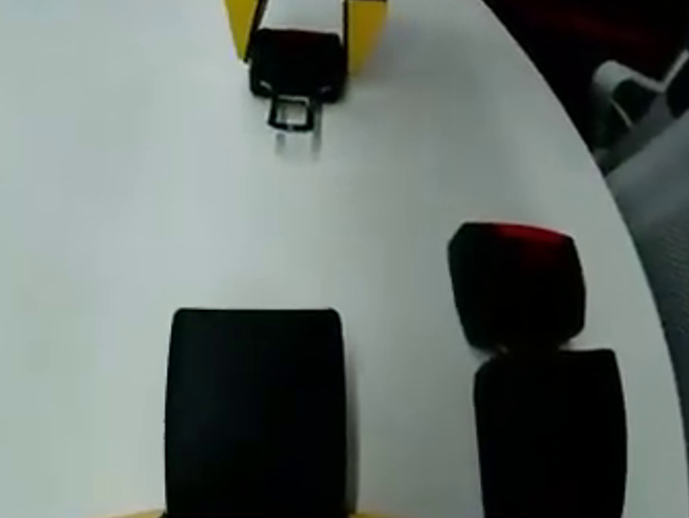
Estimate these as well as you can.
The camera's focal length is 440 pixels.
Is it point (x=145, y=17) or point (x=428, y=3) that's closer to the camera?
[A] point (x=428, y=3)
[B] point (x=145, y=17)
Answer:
[B]
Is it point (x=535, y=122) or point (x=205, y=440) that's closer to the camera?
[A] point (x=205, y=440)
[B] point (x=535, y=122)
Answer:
[A]
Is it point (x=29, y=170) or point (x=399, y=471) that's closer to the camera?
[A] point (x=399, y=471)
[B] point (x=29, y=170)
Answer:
[A]
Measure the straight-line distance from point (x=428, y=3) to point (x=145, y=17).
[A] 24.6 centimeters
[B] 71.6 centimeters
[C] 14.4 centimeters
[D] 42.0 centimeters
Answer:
[A]
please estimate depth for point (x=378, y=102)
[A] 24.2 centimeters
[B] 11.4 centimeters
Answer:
[A]
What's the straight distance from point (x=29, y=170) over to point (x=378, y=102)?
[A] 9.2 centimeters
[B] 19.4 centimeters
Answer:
[B]
